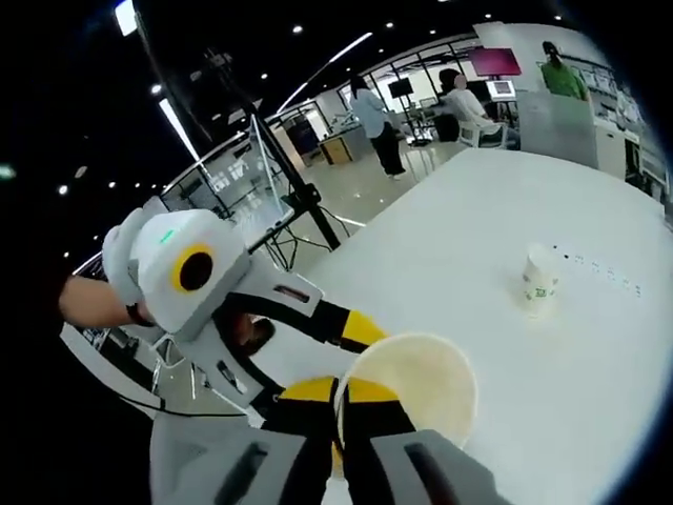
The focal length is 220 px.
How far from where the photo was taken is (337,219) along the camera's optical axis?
8.563 ft

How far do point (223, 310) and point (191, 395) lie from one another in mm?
2256

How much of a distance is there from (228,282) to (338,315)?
7.9 cm

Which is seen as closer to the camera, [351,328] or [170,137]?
[351,328]

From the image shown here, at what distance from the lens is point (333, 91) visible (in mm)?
4689

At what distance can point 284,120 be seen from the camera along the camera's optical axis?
16.199 feet

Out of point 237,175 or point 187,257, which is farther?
point 237,175

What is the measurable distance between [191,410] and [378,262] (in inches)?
84.01

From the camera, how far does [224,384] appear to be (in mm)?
116

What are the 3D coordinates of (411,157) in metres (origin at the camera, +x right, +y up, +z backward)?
(1.275, 1.939, -3.283)

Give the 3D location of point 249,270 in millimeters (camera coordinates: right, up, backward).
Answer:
(-66, -1, -156)

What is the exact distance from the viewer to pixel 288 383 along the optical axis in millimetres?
338

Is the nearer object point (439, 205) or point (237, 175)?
point (439, 205)

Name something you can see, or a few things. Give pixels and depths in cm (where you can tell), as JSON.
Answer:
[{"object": "tripod", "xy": [307, 196], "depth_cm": 60.8}, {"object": "lone cup", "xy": [539, 282]}]

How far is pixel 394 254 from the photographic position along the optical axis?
1.546 feet

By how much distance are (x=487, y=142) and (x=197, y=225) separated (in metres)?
2.120

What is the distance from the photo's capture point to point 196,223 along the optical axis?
0.095 metres

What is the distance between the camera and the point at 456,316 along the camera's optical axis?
29.6 cm
